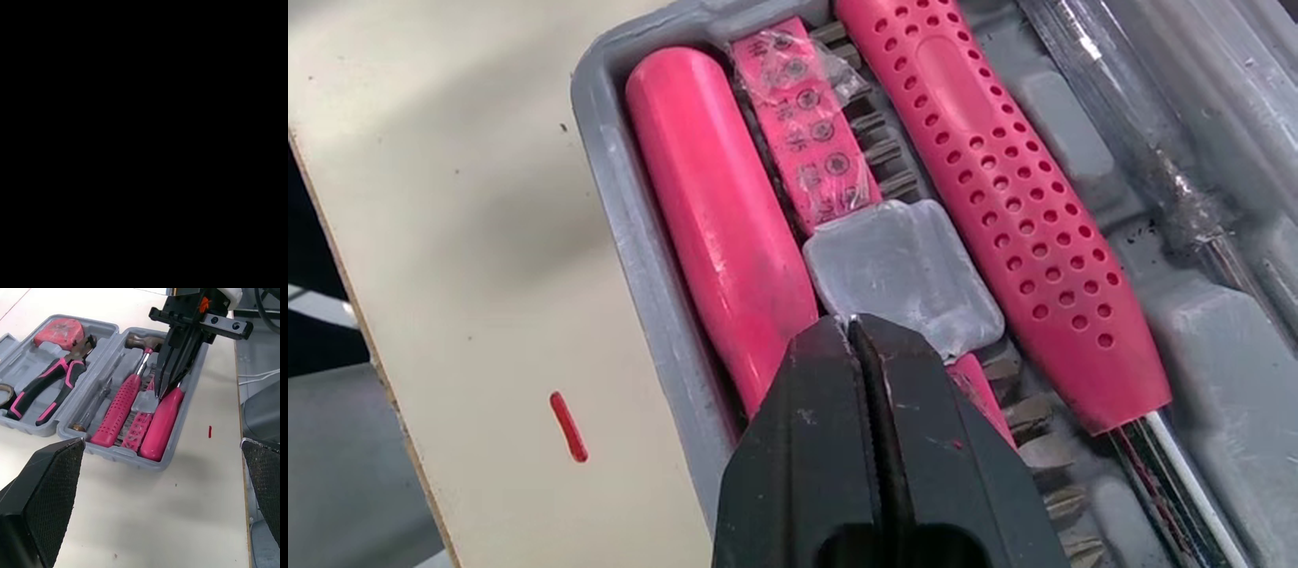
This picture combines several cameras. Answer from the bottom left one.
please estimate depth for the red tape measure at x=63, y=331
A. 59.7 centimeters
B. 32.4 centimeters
B
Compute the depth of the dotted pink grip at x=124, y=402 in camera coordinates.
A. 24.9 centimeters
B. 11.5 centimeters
A
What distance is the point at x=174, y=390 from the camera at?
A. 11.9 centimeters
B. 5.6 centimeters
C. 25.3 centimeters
C
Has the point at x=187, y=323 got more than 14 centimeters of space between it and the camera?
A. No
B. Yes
B
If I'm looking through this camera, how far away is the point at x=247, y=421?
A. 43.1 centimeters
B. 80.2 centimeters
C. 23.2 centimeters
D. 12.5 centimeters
A
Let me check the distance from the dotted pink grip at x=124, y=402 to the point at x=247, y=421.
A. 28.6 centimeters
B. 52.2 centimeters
A
